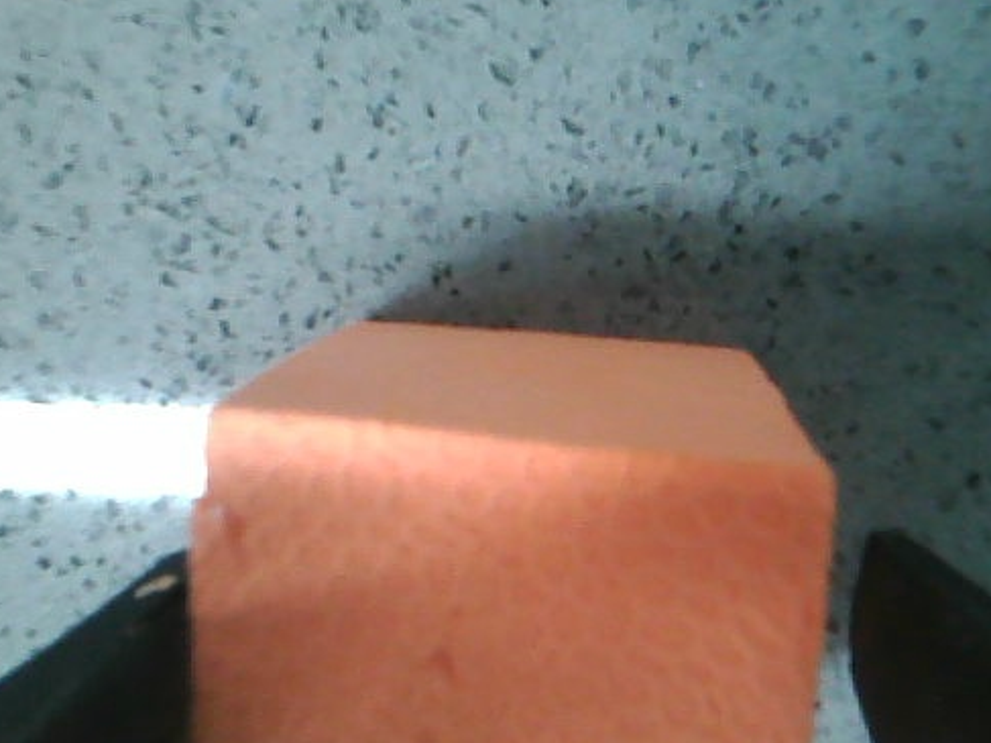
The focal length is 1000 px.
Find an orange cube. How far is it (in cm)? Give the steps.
Position in the image: (511, 591)
Endpoints: (192, 589), (829, 589)
Size in the image = 829 - 192 = 637 px
True size ≈ 6.0 cm
Distance from the camera = focal length * true size / size in the image = 1000 * 6.0 / 637 = 9.4 cm
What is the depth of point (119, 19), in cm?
15.3
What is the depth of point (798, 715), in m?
0.093
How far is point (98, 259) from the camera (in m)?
0.158
